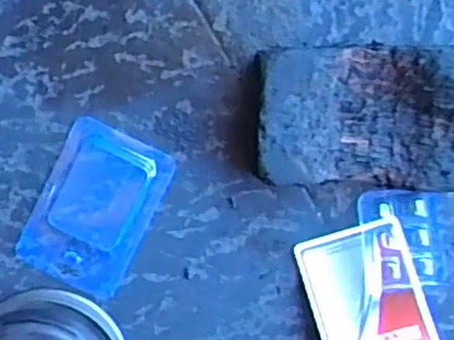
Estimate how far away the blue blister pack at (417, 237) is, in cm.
56.1
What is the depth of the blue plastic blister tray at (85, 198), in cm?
56.5
